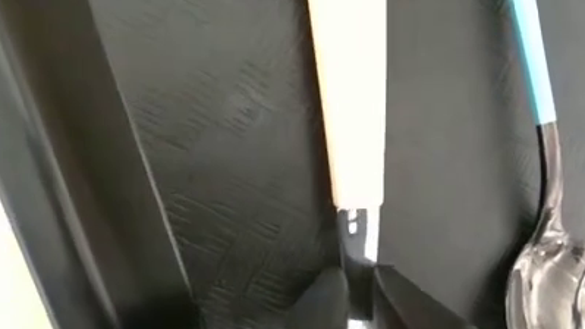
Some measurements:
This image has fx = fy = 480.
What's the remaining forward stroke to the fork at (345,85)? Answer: around 0.7 centimeters
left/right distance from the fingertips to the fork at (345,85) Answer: left: 0.2 centimeters
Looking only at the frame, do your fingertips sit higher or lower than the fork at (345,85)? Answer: lower
